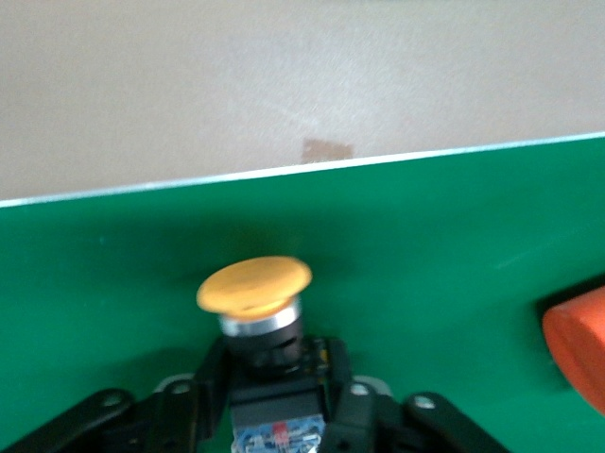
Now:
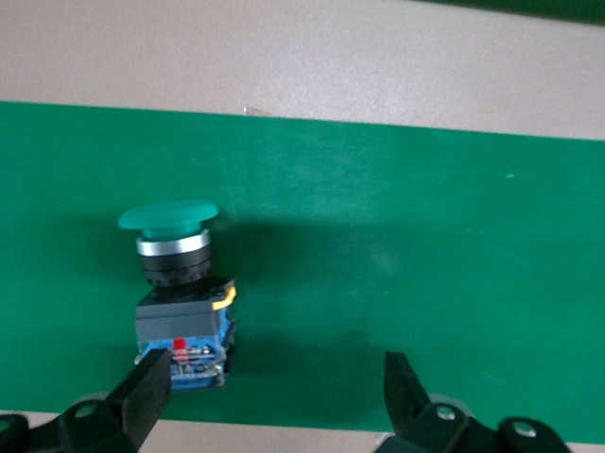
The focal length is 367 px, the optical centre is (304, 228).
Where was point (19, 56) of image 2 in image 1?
[46, 128]
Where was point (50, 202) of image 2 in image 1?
[141, 298]
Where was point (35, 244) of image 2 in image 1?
[131, 348]
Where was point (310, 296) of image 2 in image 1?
[446, 346]
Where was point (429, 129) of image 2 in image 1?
[554, 142]
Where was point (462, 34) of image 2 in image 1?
[525, 20]
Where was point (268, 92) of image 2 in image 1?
[326, 118]
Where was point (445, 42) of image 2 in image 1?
[508, 32]
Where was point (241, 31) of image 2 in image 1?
[286, 57]
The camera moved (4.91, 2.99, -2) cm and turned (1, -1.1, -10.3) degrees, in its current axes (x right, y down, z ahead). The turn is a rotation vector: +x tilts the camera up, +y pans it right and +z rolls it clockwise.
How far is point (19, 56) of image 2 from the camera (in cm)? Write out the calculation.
Same point in image 1: (46, 128)
Lens distortion: small
With the camera's turn undone = (46, 128) rotated by (-1, 1.1, 10.3) degrees = (79, 93)
Parallax in x = 79 - 19 = 60 px
Pixels from centre = 79 - 304 = -225 px
Depth = (focal length * move right - pixels from centre * move ahead) / parallax = (367 * 4.91 - (-225) * (-2)) / 60 = (1801.97 - 450) / 60 = 1351.97 / 60 = 22.5 cm
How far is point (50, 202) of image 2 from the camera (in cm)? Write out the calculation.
Same point in image 1: (141, 298)
Lens distortion: small
With the camera's turn undone = (141, 298) rotated by (-1, 1.1, 10.3) degrees = (139, 274)
Parallax in x = 139 - 50 = 89 px
Pixels from centre = 139 - 304 = -165 px
Depth = (focal length * move right - pixels from centre * move ahead) / parallax = (367 * 4.91 - (-165) * (-2)) / 89 = (1801.97 - 330) / 89 = 1471.97 / 89 = 16.5 cm
